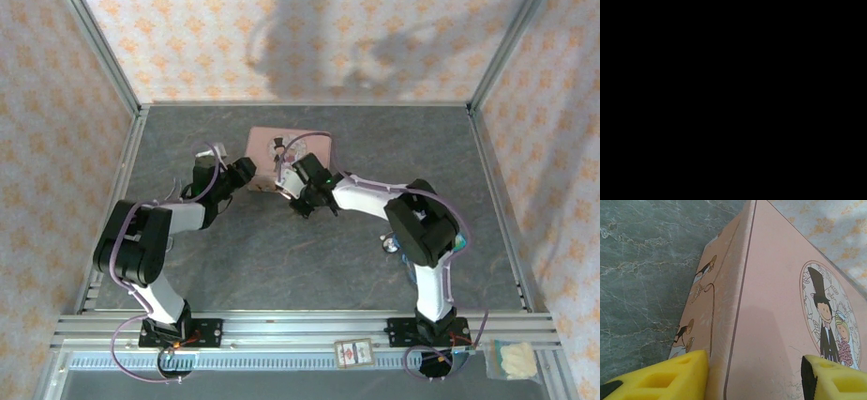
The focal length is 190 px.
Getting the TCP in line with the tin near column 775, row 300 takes 13 mm right and 13 mm up.
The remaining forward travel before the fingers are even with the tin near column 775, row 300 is 45 mm.
